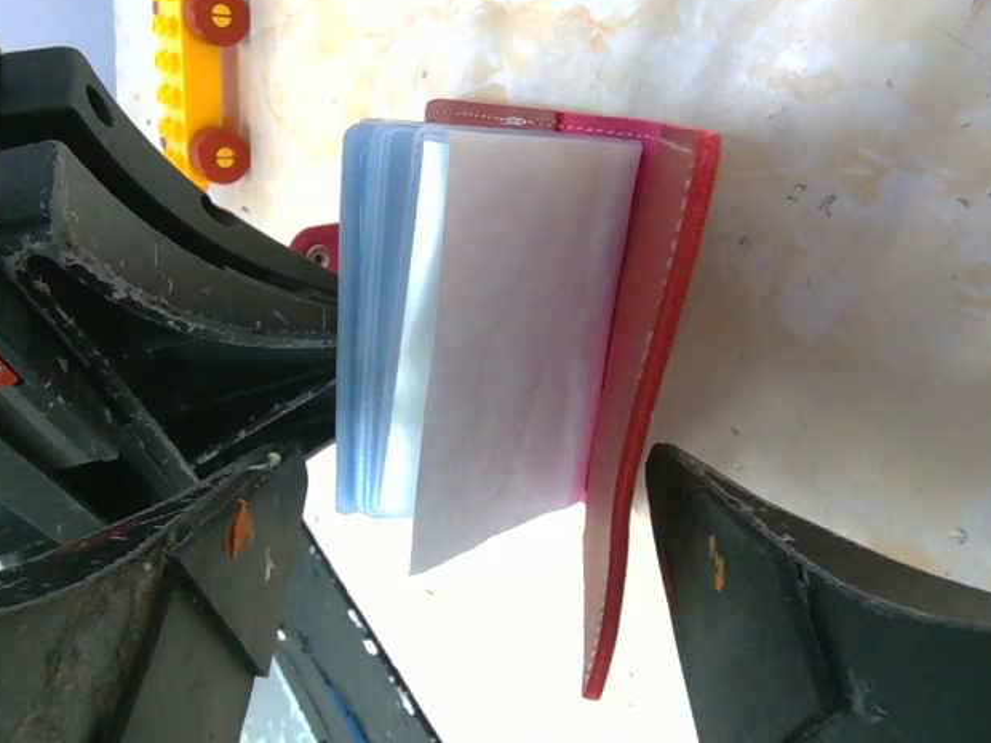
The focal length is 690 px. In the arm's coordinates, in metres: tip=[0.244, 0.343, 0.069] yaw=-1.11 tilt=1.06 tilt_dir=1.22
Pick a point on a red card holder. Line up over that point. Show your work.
Red card holder: pixel (678, 163)
Spot straight below the gripper: (592, 429)
Gap right in the image ~ 0.030 m
Gap up in the image ~ 0.062 m
Image right, in the arm's axes = (cos(yaw), sin(yaw)) = (cos(-1.11), sin(-1.11)) = (0.445, -0.896)
Image up, in the arm's axes = (-sin(yaw), cos(yaw)) = (0.896, 0.445)
Move = gap right * image right + gap up * image up = 0.030 * (0.445, -0.896) + 0.062 * (0.896, 0.445) = (0.069, 0.001) m
Goal = tip + move = (0.244, 0.343) + (0.069, 0.001) = (0.313, 0.344) m
Distance to move = sqrt(0.069**2 + 0.001**2) = 0.069 m
Lined up before moving (within 0.02 m)? 0.069 >= 0.02, so no
